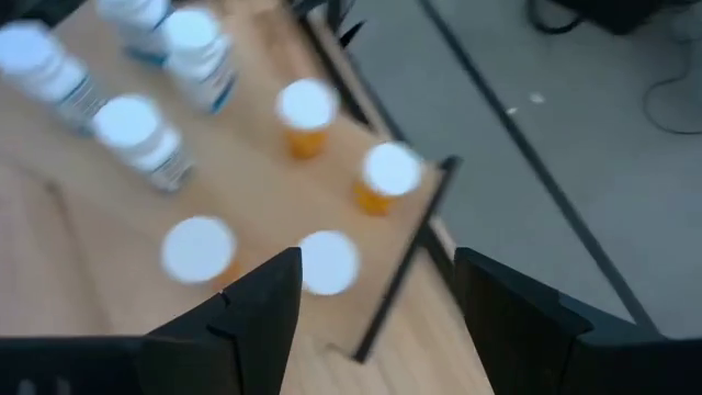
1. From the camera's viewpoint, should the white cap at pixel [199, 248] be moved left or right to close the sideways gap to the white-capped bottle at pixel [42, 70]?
left
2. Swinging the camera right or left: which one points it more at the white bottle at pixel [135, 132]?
left
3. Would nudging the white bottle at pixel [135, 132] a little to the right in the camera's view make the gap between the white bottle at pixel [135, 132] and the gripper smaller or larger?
smaller
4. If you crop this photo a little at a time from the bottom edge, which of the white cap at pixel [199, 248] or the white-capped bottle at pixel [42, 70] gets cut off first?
the white cap
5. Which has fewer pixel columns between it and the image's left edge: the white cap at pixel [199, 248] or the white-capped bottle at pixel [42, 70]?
the white-capped bottle
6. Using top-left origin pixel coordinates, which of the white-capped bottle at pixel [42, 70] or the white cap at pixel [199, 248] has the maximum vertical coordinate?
the white cap
